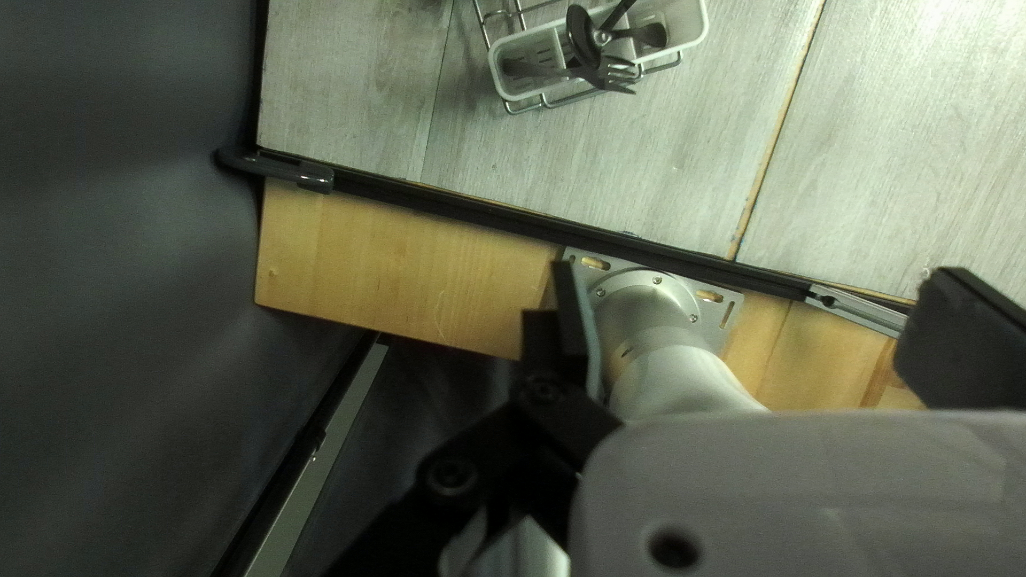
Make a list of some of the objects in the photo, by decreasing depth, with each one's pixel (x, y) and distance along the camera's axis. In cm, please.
white cutlery basket: [535, 33], 41.8 cm
black spoon: [580, 28], 37.3 cm

